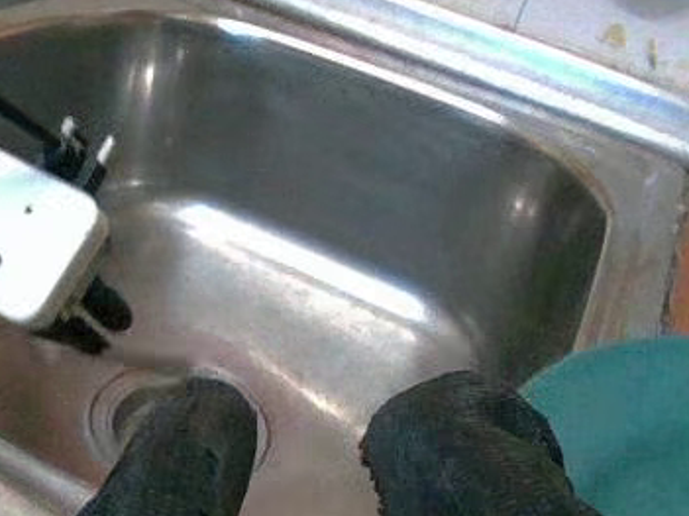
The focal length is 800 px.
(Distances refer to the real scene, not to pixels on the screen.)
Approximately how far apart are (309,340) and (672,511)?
1.033 feet

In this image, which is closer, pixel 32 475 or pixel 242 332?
pixel 32 475

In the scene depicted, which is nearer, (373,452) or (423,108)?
(373,452)

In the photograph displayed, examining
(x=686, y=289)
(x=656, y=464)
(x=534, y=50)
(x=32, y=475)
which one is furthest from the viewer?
(x=534, y=50)

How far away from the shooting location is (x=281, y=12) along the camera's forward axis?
22.53 inches

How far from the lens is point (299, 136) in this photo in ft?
1.772

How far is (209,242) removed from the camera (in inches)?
22.17

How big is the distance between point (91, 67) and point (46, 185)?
279mm

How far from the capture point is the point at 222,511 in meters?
0.074

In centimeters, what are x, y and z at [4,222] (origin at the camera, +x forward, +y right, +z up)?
(24.7, -11.1, 1.2)

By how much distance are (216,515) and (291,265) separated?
0.489 metres

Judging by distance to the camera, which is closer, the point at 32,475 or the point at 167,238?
the point at 32,475

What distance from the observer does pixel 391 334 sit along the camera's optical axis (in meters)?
0.529

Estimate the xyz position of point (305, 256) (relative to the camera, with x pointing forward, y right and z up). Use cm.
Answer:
(56.2, -2.9, 0.1)

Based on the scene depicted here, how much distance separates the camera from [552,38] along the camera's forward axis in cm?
55.1

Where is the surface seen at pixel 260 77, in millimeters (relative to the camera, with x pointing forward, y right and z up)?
(536, -58, 120)

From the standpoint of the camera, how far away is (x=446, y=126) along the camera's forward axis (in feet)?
1.644

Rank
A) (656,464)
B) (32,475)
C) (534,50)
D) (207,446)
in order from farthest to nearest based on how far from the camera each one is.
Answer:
(534,50), (656,464), (32,475), (207,446)

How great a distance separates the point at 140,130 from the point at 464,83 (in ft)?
0.720

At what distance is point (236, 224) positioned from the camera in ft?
1.874

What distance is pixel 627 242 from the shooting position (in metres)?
0.398

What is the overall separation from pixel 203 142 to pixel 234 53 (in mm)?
64

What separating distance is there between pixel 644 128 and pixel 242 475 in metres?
0.477
